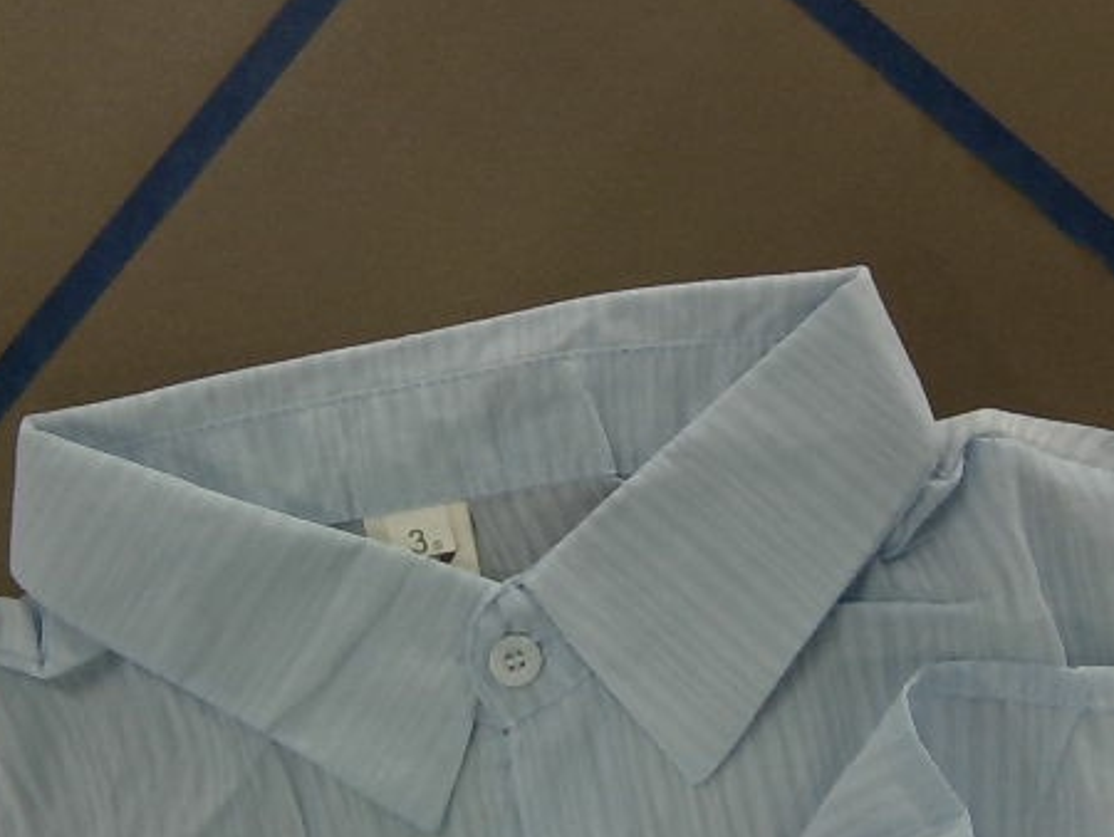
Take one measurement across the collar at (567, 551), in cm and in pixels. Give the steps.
Actual span ≈ 19.5 cm
Endpoints: (98, 639), (913, 488)
Apparent span = √((913 - 98)² + (639 - 488)²) = 829 px
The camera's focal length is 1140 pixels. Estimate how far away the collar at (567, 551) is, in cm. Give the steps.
Distance from the camera = focal length × actual span / apparent span = 1140 × 19.5 / 829 = 26.8 cm
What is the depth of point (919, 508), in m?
0.264
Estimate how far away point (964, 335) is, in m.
0.266
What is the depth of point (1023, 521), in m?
0.265
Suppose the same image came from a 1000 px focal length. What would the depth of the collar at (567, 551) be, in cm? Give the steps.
Distance from the camera = focal length × actual span / apparent span = 1000 × 19.5 / 829 = 23.5 cm
